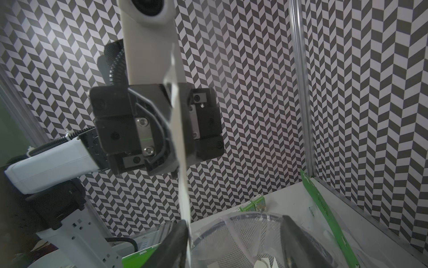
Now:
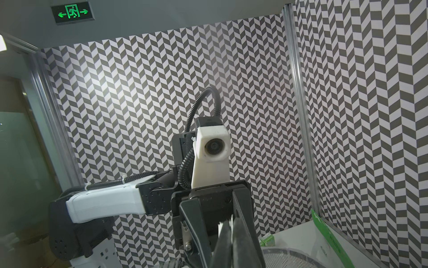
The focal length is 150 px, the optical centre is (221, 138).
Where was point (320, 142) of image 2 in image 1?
[319, 96]
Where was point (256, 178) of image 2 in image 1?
[247, 141]
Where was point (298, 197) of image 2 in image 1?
[292, 158]
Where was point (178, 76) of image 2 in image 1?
hidden
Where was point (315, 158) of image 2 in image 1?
[312, 116]
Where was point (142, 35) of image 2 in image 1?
out of view
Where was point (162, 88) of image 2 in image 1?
hidden
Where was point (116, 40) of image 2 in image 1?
out of view
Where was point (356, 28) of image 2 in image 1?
out of view
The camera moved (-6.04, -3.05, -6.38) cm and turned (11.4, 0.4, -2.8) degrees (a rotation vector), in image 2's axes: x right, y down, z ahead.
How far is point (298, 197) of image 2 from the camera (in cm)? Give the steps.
In image 1: (292, 158)
Lens distortion: small
With the camera's turn undone = (292, 158) rotated by (-11.4, -0.4, 2.8) degrees = (292, 193)
Parallax in x = 292 - 298 = -6 px, too small to triangulate
Depth ~ 75.4 cm
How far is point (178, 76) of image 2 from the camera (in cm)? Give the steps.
In image 1: hidden, so can't triangulate
Depth ~ 62.9 cm
